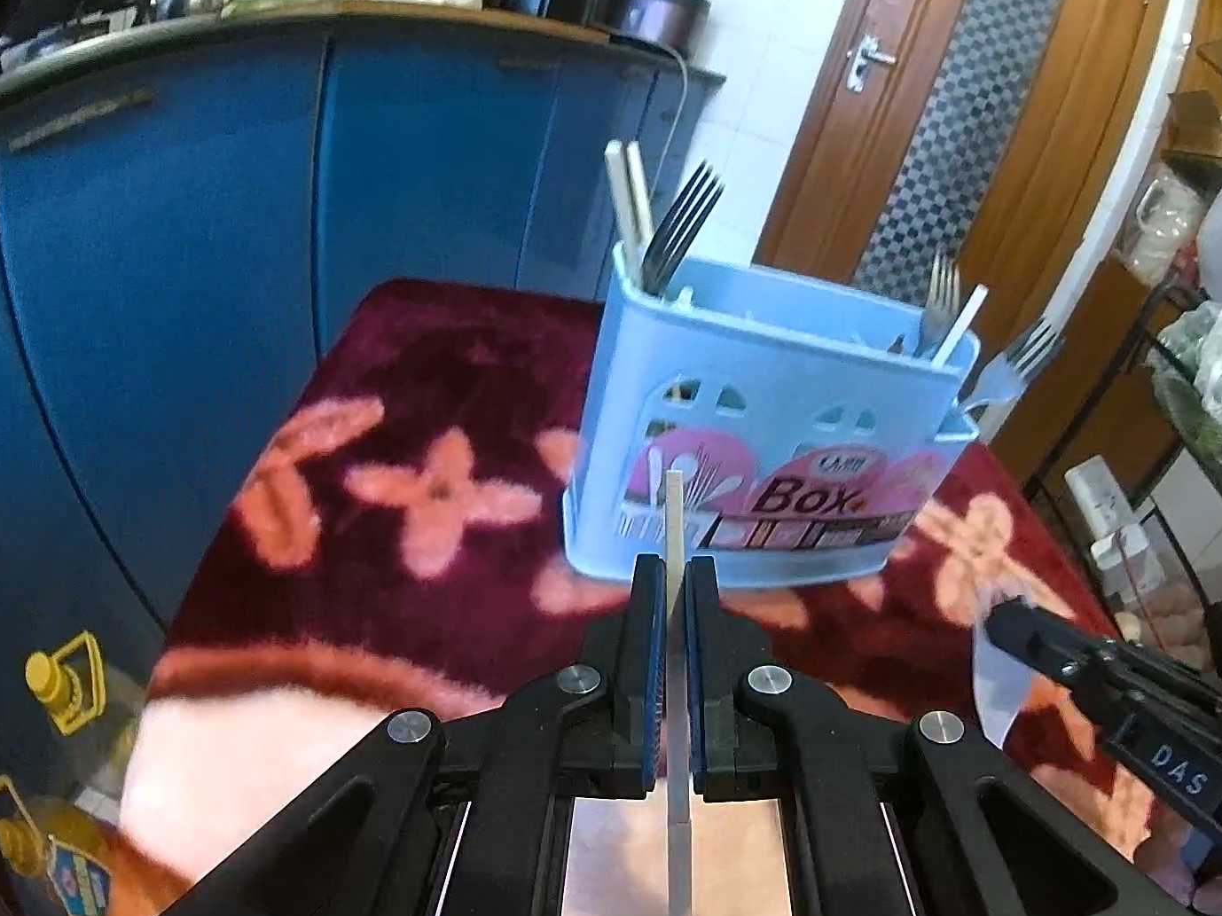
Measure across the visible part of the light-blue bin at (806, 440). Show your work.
Real size ≈ 15.6 cm
Opposite edges: (745, 587), (809, 278)
Apparent size = sqrt((809 - 745)^2 + (587 - 278)^2) = 316 px
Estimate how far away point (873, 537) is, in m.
0.28
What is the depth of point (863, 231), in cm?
142.9
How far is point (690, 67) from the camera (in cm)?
118.4
